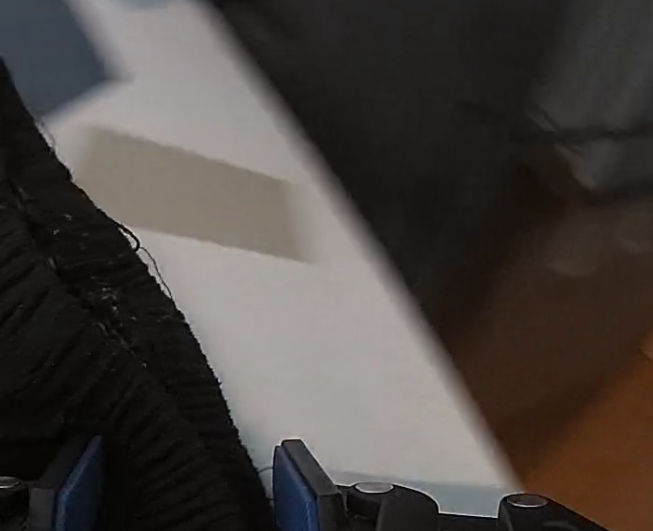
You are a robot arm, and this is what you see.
I'd like the distance from the camera to the spot at pixel x=29, y=449. It's roughly 4.9 inches from the lens.
Compute the depth of the spot at x=506, y=59 in camera coordinates. Its depth is about 7.3 inches.
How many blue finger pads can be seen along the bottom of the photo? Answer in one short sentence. There are two blue finger pads.
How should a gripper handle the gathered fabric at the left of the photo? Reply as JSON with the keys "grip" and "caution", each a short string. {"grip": "pinch a fold of the fabric gently between the fingers", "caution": "avoid snagging the loose threads along its edge"}
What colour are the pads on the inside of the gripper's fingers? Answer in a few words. Dark blue.
Find the depth of the spot at pixel x=75, y=389. It's roughly 5.1 inches from the lens.
Give me the direct distance from the spot at pixel x=269, y=371 to the spot at x=506, y=59. That's roughly 4.2 inches.
